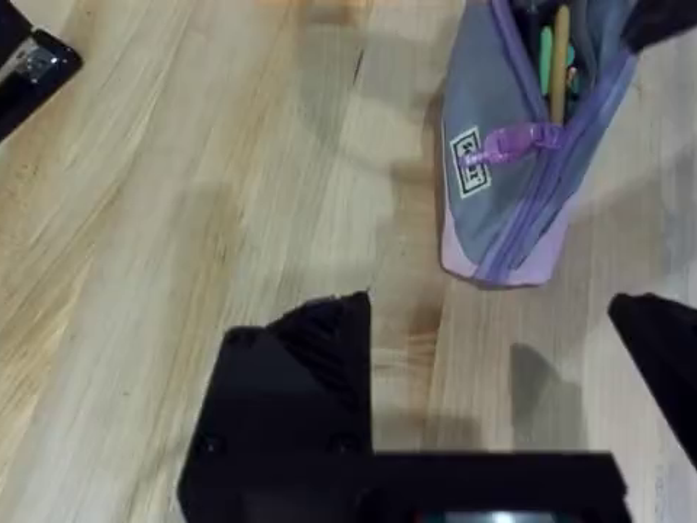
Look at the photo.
<question>distance camera the spot at pixel (346, 358)
I need it in inches.</question>
<answer>6 inches.</answer>
<question>20 inches: is the spot at pixel (160, 382) farther than that from the camera? (Y/N)</question>
<answer>N.</answer>
<question>Need to know the nearer one: the spot at pixel (349, 39) or the spot at pixel (39, 281).</question>
<answer>The spot at pixel (39, 281).</answer>
<question>Okay, the spot at pixel (39, 410) versus the spot at pixel (224, 397): which one's closer to the camera?</question>
<answer>The spot at pixel (224, 397).</answer>
<question>The spot at pixel (160, 382) to the spot at pixel (224, 397), how far in inches?</question>
<answer>9 inches.</answer>
<question>What's the 3D distance the spot at pixel (39, 281) to the spot at pixel (612, 289) in inches?</question>
<answer>15 inches.</answer>
